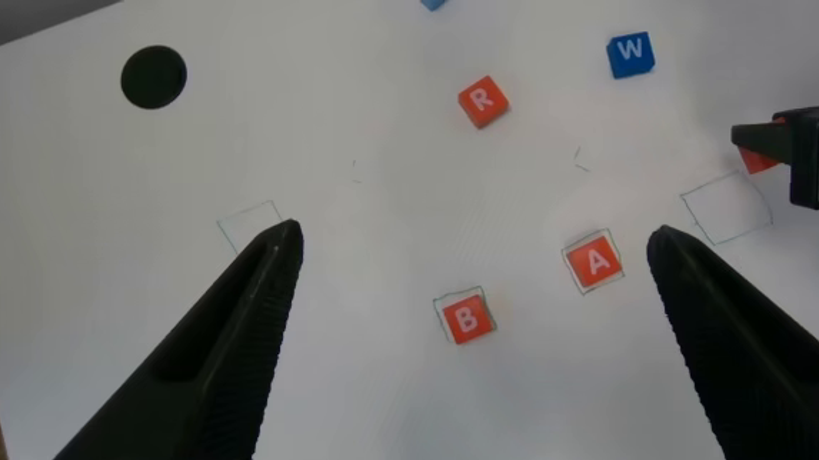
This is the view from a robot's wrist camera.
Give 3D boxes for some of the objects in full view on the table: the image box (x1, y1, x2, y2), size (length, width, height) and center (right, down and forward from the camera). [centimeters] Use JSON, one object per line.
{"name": "blue letter cube", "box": [607, 31, 655, 79], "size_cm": [3.4, 3.1, 1.7], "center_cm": [18.0, -14.2, 37.6]}

